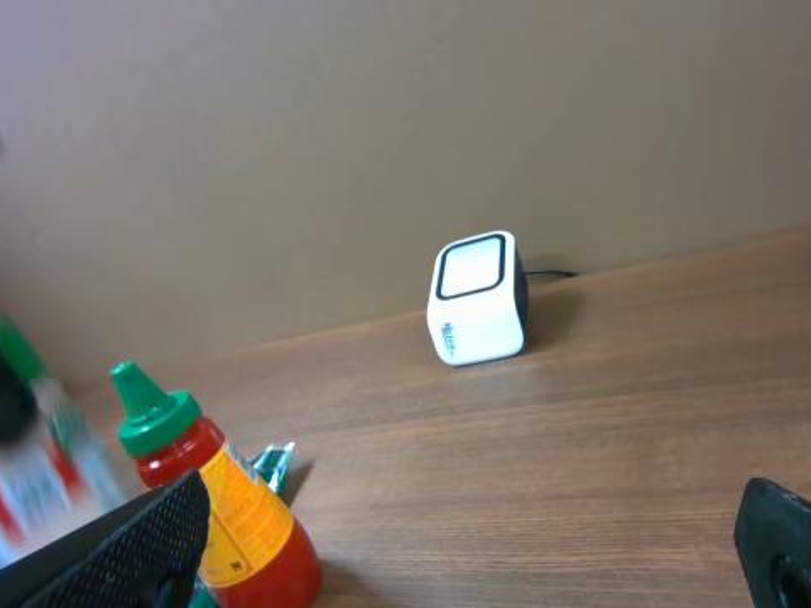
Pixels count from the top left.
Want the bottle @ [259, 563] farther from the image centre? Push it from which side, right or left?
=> Right.
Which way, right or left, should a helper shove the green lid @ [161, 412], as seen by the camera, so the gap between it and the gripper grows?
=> Left.
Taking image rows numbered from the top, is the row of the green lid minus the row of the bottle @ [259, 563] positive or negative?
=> Negative.
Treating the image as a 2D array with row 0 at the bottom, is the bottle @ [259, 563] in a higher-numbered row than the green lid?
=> No.
